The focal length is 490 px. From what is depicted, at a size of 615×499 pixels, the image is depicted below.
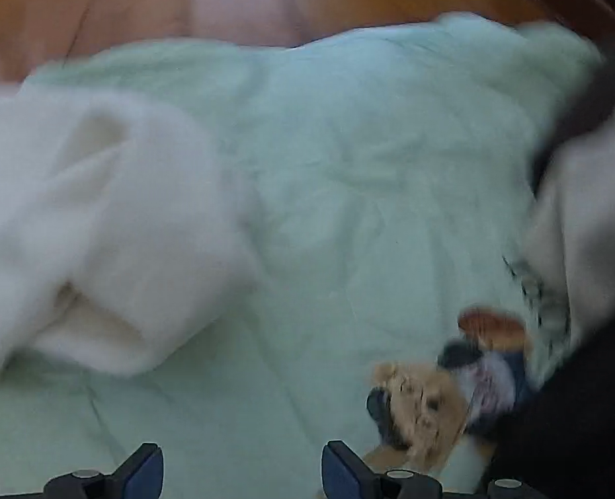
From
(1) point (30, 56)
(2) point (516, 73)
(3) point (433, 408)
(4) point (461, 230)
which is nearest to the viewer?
(3) point (433, 408)

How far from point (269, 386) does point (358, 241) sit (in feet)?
0.328

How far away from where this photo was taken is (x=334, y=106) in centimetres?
33.9

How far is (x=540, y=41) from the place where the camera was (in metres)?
0.384

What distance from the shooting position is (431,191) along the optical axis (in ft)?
0.991

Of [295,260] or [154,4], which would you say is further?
[154,4]

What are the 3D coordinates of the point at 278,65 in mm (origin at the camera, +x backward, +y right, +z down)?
(-352, -18, -140)

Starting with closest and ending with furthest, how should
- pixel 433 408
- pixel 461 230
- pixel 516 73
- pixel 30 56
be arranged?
pixel 433 408, pixel 461 230, pixel 516 73, pixel 30 56

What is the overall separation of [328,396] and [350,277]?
0.227ft

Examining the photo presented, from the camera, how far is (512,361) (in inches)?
9.29

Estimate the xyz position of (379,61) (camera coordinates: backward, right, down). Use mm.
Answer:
(-371, 60, -152)

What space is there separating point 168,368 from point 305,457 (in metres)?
0.078

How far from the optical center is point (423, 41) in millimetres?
386

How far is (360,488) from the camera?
9.1 cm

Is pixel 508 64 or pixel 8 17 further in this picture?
pixel 8 17

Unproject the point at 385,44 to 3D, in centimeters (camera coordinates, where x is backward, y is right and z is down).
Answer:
(-38.2, 6.8, -17.2)

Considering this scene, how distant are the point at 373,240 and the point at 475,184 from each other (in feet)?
0.276

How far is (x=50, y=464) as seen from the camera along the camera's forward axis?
183 mm

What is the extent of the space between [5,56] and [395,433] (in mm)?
594

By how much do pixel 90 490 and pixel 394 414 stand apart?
15.9cm

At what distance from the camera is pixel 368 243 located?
0.916ft

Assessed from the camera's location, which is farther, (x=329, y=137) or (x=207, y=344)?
(x=329, y=137)

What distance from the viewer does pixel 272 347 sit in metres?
0.236
